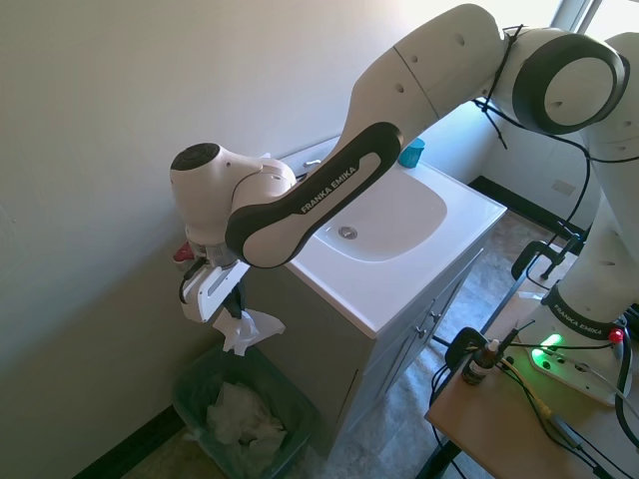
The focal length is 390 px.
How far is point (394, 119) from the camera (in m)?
0.465
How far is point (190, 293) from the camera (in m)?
0.598
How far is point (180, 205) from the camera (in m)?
0.558
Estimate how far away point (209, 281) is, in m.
0.616
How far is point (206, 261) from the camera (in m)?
0.616
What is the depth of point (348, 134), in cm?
46.8
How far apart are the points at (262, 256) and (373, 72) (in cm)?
26.6
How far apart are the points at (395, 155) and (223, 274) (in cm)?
34.9
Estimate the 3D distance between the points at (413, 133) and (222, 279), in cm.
37.8
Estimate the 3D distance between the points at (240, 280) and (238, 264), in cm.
4.7
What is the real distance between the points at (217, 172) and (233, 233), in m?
0.094
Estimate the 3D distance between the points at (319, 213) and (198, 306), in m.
0.260
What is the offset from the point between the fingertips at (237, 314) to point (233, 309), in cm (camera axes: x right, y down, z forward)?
-0.1, -1.5, -3.0
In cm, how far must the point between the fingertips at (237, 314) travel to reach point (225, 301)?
5.6
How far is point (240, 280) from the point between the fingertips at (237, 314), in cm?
8.6
